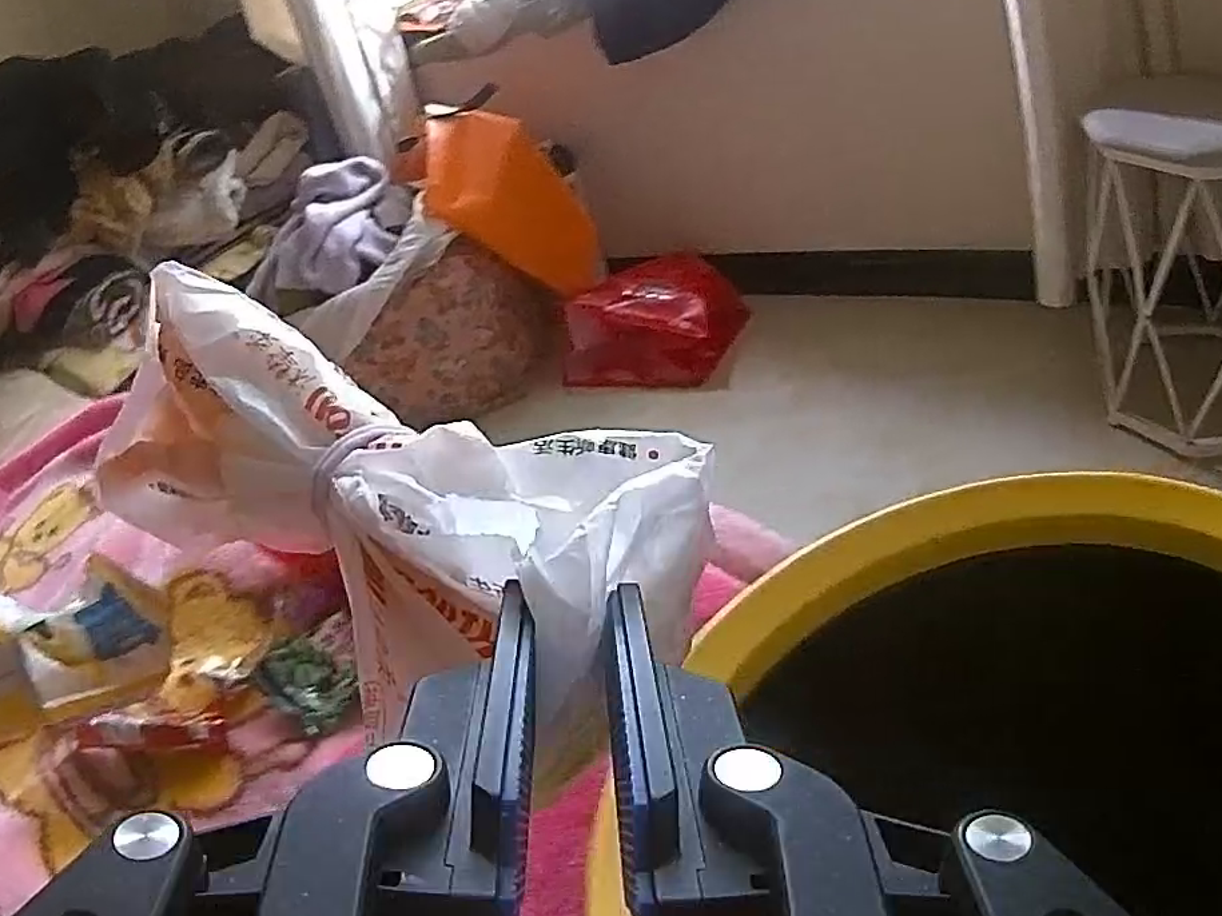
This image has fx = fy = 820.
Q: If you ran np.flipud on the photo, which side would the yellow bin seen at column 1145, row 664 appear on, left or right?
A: right
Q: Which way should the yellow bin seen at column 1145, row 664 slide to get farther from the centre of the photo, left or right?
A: right
